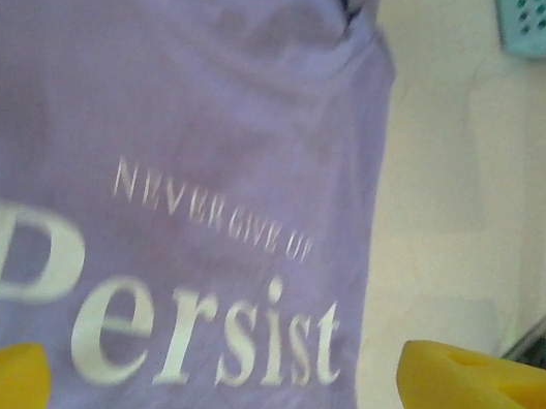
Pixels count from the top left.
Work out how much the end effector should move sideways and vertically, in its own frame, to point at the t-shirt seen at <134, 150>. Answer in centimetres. Left: 3.6 centimetres and up: 2.3 centimetres.
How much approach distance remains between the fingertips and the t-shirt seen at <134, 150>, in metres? 0.091 metres.
